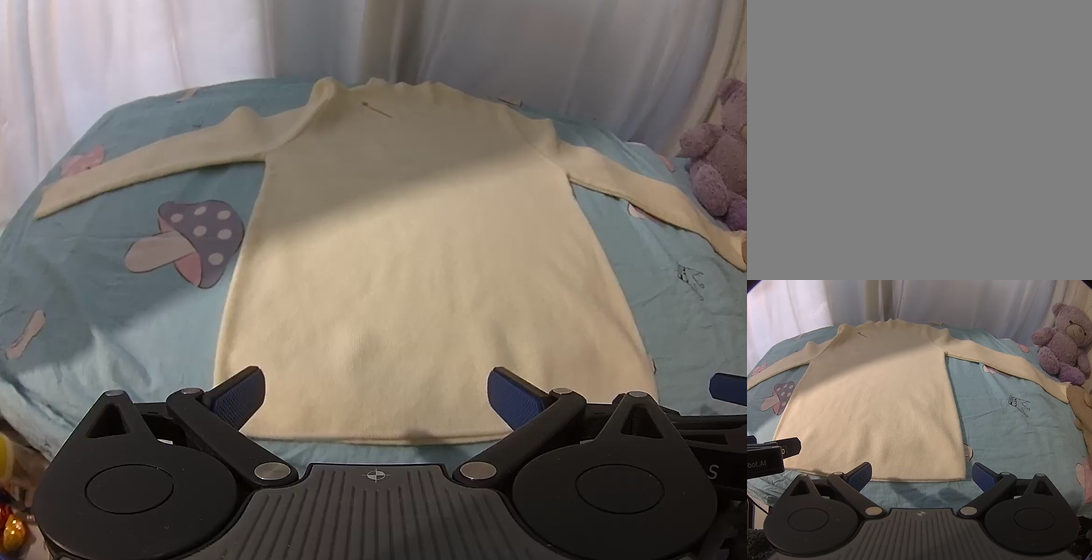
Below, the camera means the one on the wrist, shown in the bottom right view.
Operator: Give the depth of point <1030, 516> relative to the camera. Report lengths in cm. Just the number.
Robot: 4.5
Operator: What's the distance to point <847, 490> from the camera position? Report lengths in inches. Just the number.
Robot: 2.7
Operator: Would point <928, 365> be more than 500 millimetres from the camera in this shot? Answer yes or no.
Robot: no
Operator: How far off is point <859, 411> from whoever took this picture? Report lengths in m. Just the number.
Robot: 0.292
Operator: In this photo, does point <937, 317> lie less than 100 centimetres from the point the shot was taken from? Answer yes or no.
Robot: yes
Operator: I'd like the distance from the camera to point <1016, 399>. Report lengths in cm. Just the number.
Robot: 33.3
